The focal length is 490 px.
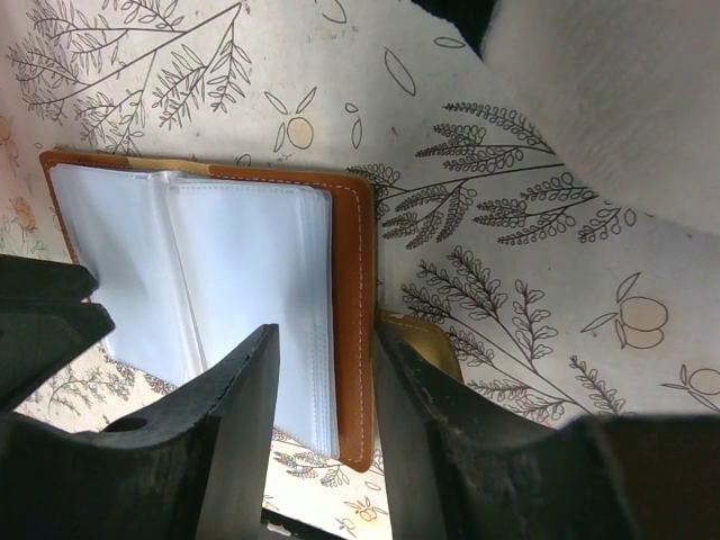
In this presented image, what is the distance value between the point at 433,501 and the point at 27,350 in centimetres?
15.6

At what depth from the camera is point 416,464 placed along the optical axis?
7.5 centimetres

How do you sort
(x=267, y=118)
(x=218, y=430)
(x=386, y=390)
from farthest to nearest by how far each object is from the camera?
1. (x=267, y=118)
2. (x=386, y=390)
3. (x=218, y=430)

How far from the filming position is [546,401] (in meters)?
0.135

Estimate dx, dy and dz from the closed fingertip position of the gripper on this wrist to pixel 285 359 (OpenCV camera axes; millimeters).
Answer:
(-15, 11, 17)

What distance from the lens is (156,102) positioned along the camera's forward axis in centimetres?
16.4

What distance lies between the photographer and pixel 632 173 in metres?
0.078

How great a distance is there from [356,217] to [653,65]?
81mm

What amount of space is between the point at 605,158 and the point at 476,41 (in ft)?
0.097

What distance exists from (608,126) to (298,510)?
0.203 m

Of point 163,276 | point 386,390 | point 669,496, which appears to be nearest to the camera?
point 669,496

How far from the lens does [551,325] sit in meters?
0.126

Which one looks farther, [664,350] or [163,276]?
[163,276]

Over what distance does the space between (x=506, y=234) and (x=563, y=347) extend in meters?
0.033

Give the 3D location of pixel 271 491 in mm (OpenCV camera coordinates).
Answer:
(-41, 102, 221)

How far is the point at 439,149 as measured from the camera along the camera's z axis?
12.3cm

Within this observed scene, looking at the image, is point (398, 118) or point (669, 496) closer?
point (669, 496)

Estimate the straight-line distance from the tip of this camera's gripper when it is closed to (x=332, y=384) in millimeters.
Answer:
19

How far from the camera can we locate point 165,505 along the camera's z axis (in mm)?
52

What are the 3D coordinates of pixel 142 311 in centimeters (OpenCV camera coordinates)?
(-9.2, 1.7, 20.0)

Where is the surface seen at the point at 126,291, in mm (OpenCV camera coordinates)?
(-100, 9, 201)

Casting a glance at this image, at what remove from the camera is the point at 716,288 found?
106 mm

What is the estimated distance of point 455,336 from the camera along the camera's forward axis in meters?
0.142

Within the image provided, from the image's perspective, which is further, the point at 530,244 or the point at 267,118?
the point at 267,118

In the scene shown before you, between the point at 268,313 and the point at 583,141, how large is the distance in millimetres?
111

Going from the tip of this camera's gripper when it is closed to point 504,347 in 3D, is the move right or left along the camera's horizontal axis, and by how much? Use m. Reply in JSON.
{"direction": "right", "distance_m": 0.050}

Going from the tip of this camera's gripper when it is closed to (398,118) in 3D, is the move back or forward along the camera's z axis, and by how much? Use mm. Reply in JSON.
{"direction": "back", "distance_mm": 24}
